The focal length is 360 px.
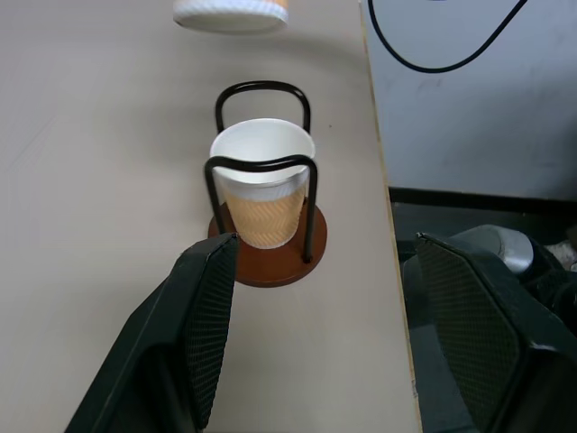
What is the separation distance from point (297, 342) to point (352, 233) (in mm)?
109

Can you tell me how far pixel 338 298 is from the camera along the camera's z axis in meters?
0.27

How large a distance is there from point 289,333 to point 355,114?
0.887 feet

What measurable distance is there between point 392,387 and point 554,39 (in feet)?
2.94

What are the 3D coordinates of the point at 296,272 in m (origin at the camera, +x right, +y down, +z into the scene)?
(0.006, 0.043, 0.276)

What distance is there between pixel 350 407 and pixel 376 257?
0.12 metres

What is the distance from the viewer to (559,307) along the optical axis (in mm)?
327

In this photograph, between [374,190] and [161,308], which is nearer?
[161,308]

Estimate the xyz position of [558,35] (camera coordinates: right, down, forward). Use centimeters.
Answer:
(58.7, -39.8, 76.0)

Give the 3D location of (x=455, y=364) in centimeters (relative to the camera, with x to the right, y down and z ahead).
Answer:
(3.9, 3.4, 8.1)

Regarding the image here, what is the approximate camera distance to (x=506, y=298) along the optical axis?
0.07 metres

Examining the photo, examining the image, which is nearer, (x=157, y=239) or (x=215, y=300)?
(x=215, y=300)

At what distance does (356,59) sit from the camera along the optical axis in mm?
481

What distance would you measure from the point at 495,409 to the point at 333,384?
0.598 ft

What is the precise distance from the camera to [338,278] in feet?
0.93

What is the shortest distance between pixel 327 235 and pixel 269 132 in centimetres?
11.0

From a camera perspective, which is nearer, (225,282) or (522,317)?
(522,317)

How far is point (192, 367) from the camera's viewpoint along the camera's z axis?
0.211ft

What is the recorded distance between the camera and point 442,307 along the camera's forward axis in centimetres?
8.8

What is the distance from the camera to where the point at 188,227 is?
31.3cm

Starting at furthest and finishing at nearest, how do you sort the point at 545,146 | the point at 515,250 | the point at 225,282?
the point at 545,146 > the point at 515,250 > the point at 225,282

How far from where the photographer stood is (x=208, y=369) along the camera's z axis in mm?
73

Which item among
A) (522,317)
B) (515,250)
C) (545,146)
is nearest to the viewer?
(522,317)
